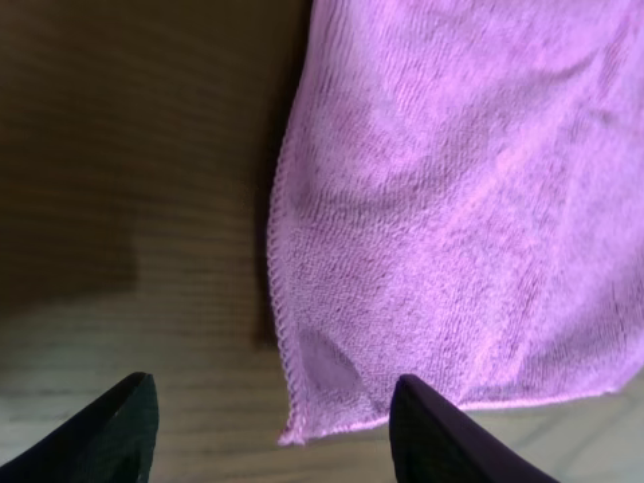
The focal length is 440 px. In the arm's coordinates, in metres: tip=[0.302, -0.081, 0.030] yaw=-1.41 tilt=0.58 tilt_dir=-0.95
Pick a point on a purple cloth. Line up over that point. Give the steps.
Purple cloth: at (483, 235)
Where the gripper would land: (197, 329)
Offset right in the image ≈ 0.129 m
Offset up in the image ≈ 0.017 m
Image right, in the arm's axes = (cos(yaw), sin(yaw)) = (cos(-1.41), sin(-1.41)) = (0.160, -0.987)
Image up, in the arm's axes = (-sin(yaw), cos(yaw)) = (0.987, 0.160)
Move = offset right × image right + offset up × image up = 0.129 × (0.160, -0.987) + 0.017 × (0.987, 0.160) = (0.037, -0.125) m
Goal = tip + move = (0.302, -0.081) + (0.037, -0.125) = (0.339, -0.206) m
Length of the move = √(0.037² + (-0.125)²) = 0.130 m
Already lined up (within 0.02 m)? 0.130 ≥ 0.02, so no
